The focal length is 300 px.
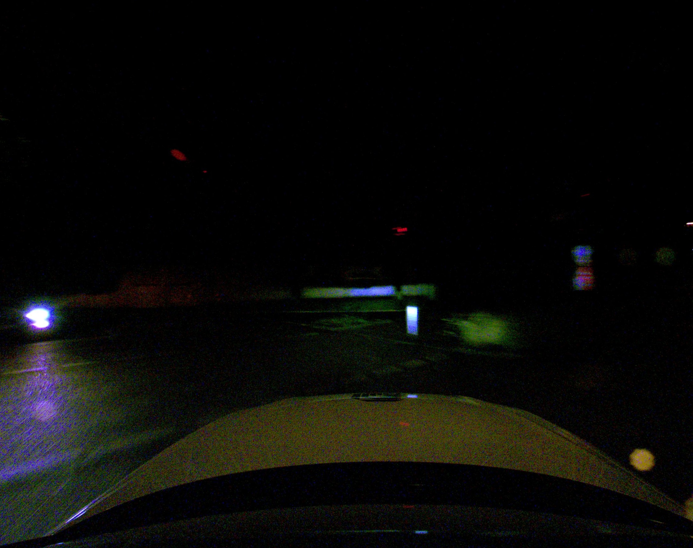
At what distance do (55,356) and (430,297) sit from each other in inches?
1090

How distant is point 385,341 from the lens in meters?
7.68

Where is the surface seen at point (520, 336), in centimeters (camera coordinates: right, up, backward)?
(359, -126, -583)

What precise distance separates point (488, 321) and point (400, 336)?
2.35 metres

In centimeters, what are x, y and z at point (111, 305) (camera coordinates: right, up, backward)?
(-2006, -272, -2805)

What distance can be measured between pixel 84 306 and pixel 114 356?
27.1 metres

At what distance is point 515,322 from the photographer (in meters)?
6.15

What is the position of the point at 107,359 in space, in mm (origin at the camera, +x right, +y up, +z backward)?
(-4940, -1777, -6787)

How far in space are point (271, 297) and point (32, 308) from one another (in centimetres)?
1827

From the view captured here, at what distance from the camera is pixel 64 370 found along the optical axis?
602cm

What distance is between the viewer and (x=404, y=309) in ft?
50.3

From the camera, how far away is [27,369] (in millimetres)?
6191

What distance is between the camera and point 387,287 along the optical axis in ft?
89.7

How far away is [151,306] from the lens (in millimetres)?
28325

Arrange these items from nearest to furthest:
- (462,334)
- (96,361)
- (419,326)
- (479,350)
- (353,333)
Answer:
(479,350) < (96,361) < (462,334) < (353,333) < (419,326)

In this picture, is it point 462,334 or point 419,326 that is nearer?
point 462,334

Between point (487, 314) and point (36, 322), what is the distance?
1180 centimetres

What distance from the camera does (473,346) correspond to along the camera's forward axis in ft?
20.3

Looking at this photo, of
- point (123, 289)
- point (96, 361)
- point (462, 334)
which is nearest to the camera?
point (96, 361)

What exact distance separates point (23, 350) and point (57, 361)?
2.38m

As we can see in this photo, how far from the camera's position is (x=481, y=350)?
19.2 ft

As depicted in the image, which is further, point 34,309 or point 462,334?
point 34,309

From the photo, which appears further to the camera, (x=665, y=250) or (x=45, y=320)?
(x=665, y=250)
